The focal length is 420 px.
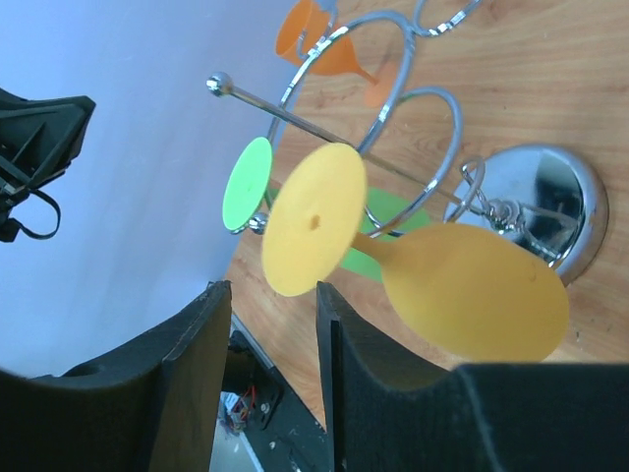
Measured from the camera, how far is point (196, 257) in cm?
91.1

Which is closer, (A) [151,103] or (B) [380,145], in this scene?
(B) [380,145]

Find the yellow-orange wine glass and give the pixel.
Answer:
[467, 296]

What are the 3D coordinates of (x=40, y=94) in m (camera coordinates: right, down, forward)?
(-0.472, -0.243, 0.695)

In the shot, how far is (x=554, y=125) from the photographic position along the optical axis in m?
0.40

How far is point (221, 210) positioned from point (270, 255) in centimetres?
72.3

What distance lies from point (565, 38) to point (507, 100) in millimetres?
72

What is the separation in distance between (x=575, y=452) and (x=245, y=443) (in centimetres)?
69.1

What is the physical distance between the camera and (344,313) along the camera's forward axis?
4.23 inches

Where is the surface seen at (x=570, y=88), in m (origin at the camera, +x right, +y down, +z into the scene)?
(0.235, -0.135, 0.399)

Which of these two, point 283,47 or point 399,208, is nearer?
point 399,208

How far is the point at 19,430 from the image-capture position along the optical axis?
0.04 metres

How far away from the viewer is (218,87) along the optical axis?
22.7 cm

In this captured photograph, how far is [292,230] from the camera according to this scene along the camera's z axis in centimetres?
21.0

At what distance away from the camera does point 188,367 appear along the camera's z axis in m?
0.08

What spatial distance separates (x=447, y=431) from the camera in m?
0.04

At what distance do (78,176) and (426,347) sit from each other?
2.219ft

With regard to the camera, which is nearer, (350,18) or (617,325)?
(617,325)
